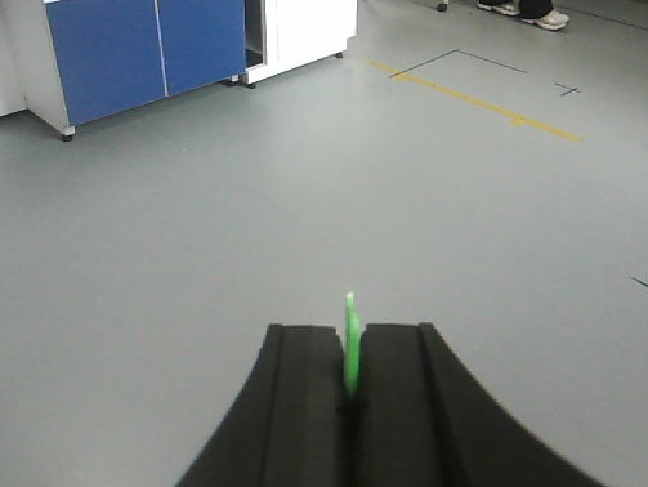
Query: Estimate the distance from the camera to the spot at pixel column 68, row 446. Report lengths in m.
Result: The depth is 1.28 m.
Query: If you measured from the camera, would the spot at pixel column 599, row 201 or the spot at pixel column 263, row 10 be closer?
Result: Should be the spot at pixel column 599, row 201.
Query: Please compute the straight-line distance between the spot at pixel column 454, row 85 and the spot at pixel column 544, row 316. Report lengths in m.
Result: The distance is about 1.47 m.
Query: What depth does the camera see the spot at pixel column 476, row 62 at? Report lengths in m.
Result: Depth: 3.01 m.
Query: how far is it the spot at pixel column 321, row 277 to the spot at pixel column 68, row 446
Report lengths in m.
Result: Just about 0.71 m.
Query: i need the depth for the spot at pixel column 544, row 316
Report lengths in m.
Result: About 1.60 m from the camera.
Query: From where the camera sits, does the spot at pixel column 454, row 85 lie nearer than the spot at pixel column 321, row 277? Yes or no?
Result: No
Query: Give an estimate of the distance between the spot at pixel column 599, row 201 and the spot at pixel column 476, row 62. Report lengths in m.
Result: The distance is about 1.22 m.
